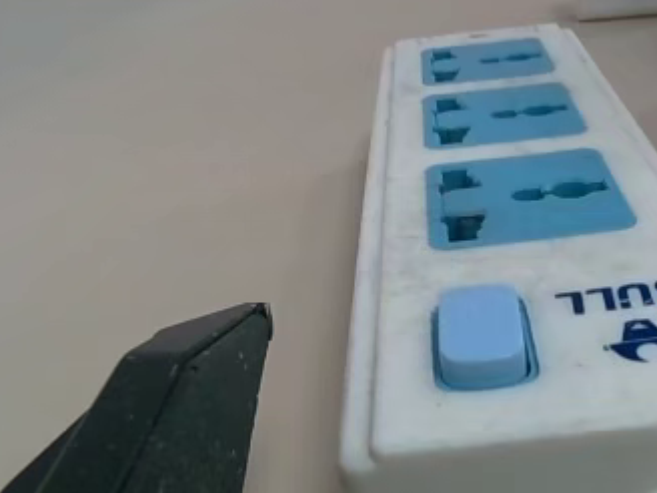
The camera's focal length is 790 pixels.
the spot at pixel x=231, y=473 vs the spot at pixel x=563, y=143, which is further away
the spot at pixel x=563, y=143
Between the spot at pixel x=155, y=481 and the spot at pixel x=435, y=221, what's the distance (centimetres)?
7 cm
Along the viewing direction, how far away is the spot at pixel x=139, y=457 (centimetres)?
7 cm
